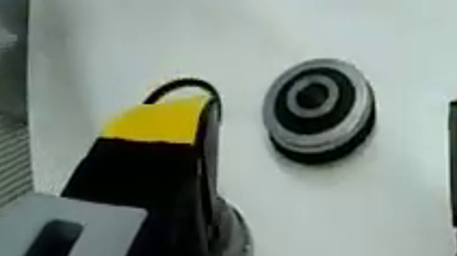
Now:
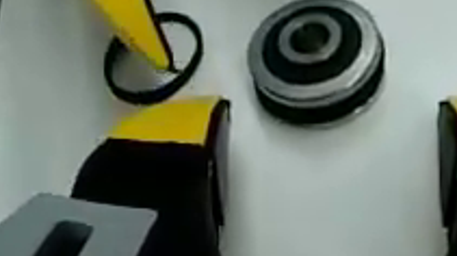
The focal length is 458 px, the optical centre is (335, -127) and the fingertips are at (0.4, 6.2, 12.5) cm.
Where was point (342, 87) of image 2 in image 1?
[343, 133]
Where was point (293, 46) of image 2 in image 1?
[299, 104]
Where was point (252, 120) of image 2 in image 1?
[269, 165]
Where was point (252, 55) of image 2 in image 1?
[265, 112]
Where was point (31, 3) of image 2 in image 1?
[50, 69]
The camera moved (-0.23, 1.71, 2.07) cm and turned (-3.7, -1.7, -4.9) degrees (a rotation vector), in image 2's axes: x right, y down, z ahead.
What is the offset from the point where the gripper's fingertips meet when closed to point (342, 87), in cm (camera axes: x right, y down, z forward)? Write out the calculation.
Same point in image 1: (343, 133)
Lens distortion: too large to triangulate
Estimated depth: about 12.0 cm
Right of the camera: about 0.2 cm
Down from the camera: about 6.0 cm
From the fingertips = (right, down, depth) - fingertips = (0.2, 6.0, 12.0) - (0.4, 6.2, 12.5) = (-0.2, -0.2, -0.5) cm
Between the fingers? yes
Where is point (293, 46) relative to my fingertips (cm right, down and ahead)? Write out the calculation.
Same point in image 1: (299, 104)
Lens distortion: too large to triangulate
Estimated depth: about 13.2 cm
Right of the camera: about -1.3 cm
Down from the camera: about 5.2 cm
From the fingertips = (right, down, depth) - fingertips = (-1.3, 5.2, 13.2) - (0.4, 6.2, 12.5) = (-1.7, -1.0, 0.7) cm
Between the fingers? maybe
